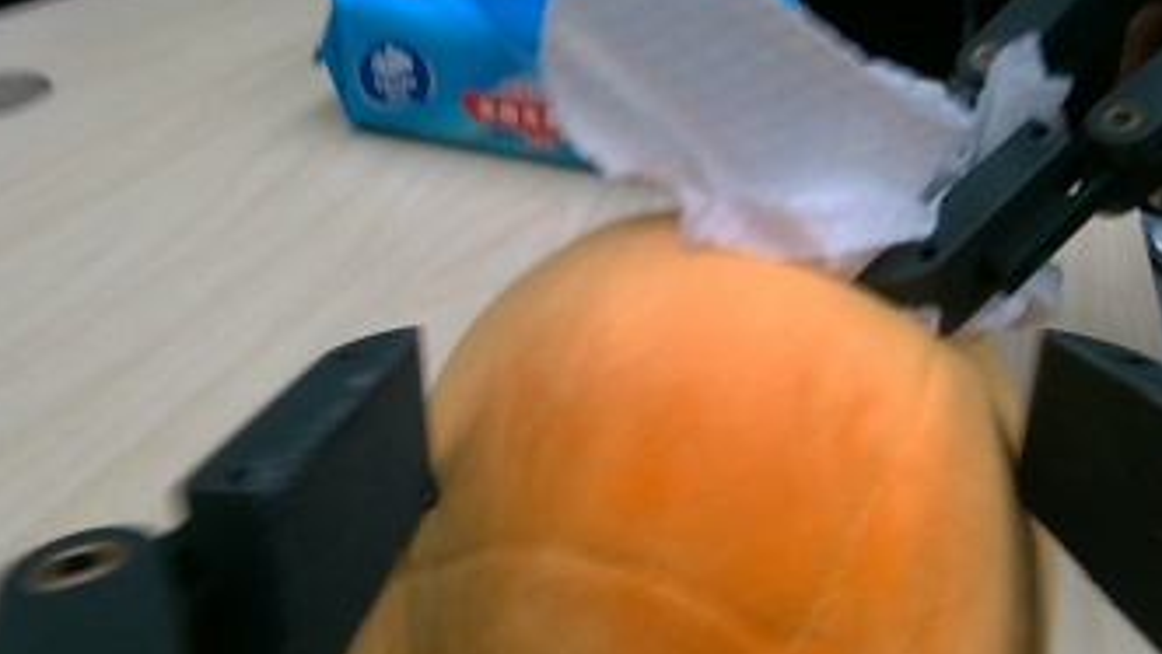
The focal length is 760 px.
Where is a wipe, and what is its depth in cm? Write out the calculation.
Position in the image: (810, 148)
Endpoints: (545, 29), (965, 174)
Size in the image = sqrt((965 - 545)**2 + (174 - 29)**2) = 444 px
Real size ~ 6.9 cm
Depth = focal length * real size / size in the image = 760 * 6.9 / 444 = 11.8 cm
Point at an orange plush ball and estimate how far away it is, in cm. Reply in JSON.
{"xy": [722, 550], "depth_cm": 7.2}
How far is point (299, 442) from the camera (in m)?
0.065
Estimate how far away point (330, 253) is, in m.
0.278
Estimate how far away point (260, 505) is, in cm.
6.0
